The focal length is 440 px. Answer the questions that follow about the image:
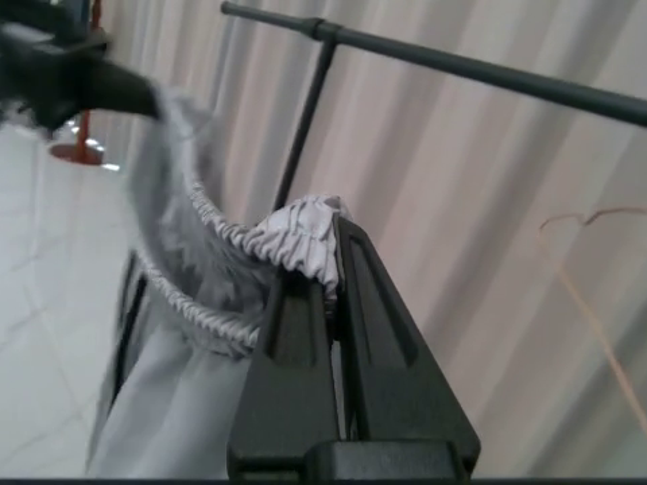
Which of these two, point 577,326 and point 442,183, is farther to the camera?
point 442,183

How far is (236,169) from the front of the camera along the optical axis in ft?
6.653

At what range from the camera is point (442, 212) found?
139.5cm

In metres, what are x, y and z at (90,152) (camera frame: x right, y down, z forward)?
(-1.656, -0.639, 2.962)

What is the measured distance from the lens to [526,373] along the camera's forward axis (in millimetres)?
1250

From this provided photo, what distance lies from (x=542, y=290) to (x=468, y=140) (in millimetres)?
473

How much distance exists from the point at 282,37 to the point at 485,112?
0.943m

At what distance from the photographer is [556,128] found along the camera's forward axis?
1.168 m

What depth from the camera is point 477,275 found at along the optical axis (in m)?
1.314

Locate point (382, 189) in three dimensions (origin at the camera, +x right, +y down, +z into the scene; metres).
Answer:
(0.198, -0.184, 1.535)

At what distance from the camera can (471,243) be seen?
4.290 feet

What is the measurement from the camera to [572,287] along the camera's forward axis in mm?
1151

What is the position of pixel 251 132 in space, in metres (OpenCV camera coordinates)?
(-0.330, -0.497, 1.952)

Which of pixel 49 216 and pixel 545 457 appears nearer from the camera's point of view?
pixel 545 457

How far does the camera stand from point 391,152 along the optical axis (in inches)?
59.02

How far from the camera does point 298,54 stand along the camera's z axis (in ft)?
5.759

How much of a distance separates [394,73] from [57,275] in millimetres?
1516

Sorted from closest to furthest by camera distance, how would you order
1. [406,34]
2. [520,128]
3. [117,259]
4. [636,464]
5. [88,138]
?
[636,464] < [520,128] < [406,34] < [117,259] < [88,138]

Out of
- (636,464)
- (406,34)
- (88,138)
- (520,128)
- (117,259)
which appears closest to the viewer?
(636,464)

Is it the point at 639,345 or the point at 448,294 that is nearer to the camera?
the point at 639,345

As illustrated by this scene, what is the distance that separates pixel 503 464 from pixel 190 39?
221.4 centimetres

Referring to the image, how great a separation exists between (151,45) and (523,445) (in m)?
2.595

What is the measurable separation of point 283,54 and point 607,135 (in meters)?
1.221
